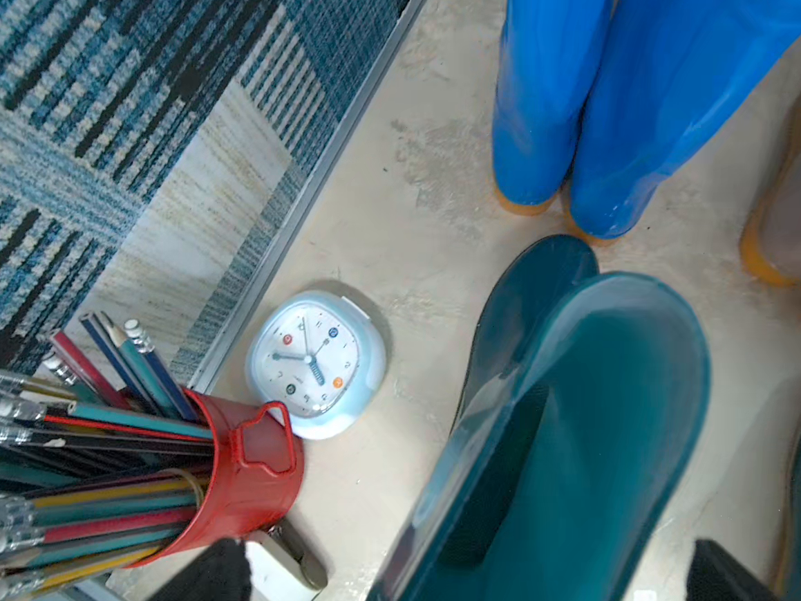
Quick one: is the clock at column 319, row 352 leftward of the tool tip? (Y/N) Y
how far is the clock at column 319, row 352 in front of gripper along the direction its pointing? 245 millimetres ahead.
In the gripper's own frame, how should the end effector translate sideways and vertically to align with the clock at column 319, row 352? Move 117 millimetres to the left and 108 millimetres down.
